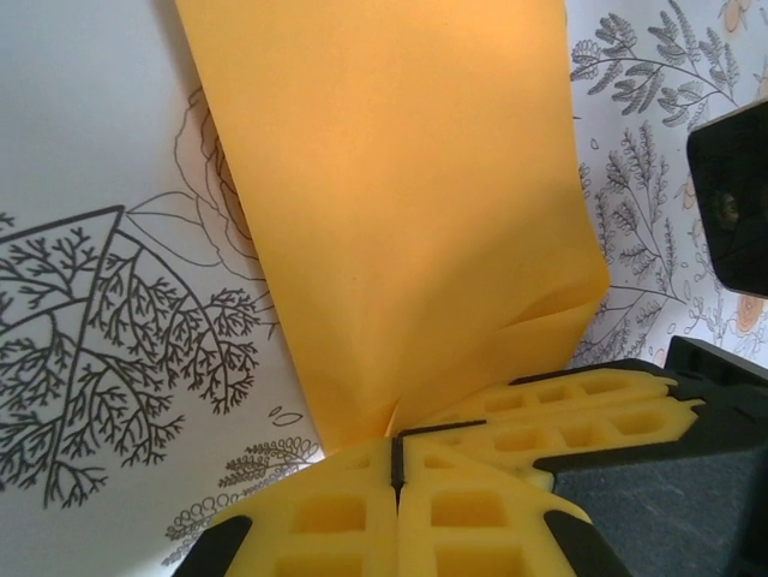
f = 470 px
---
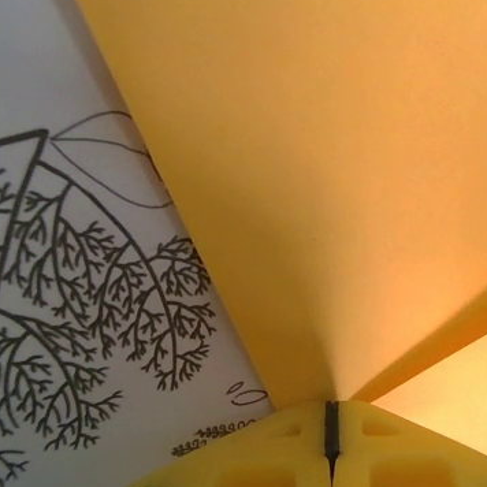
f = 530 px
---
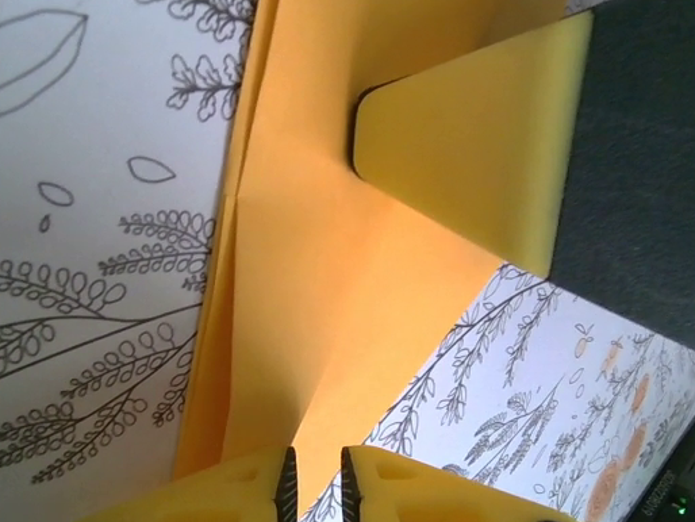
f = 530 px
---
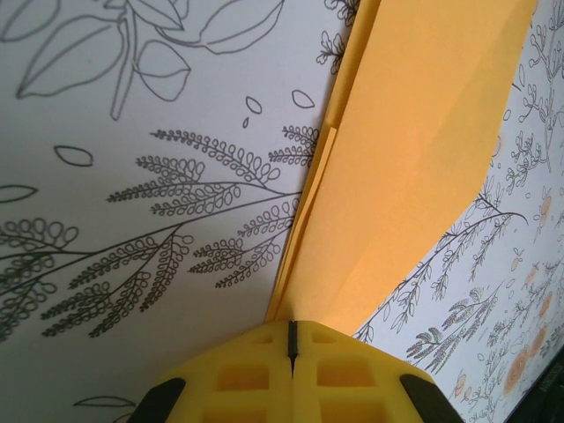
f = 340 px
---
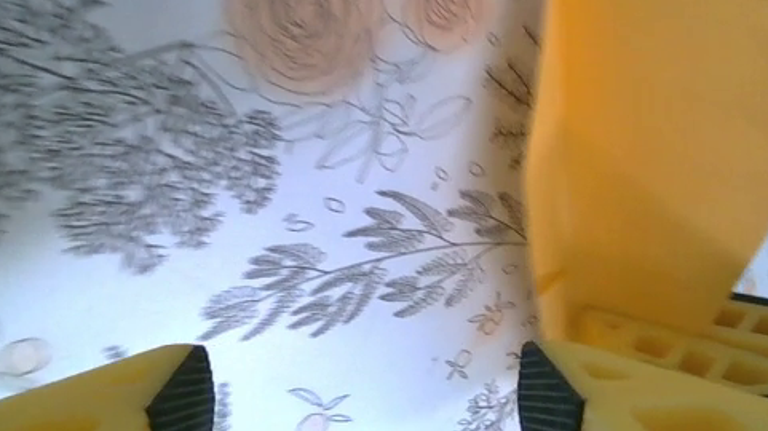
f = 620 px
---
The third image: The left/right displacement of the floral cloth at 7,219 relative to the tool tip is 39mm left.
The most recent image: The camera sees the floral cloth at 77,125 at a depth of 117mm.
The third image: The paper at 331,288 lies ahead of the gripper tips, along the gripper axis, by 22mm.
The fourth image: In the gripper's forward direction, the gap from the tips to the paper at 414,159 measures 36mm.
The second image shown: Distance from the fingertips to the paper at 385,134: 51mm.
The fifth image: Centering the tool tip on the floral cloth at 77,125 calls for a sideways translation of 54mm left.
